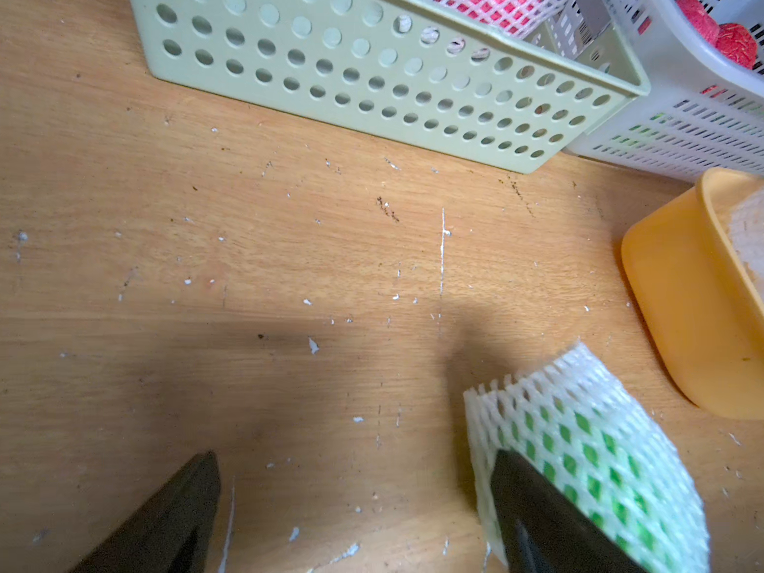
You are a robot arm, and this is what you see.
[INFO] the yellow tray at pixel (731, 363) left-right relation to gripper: right
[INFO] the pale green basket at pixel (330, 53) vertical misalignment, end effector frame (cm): up: 10.9
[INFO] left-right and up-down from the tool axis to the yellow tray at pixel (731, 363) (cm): right: 22.8, down: 4.1
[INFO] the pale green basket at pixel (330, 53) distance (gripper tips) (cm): 17.2
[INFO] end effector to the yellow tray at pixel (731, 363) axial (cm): 9.3
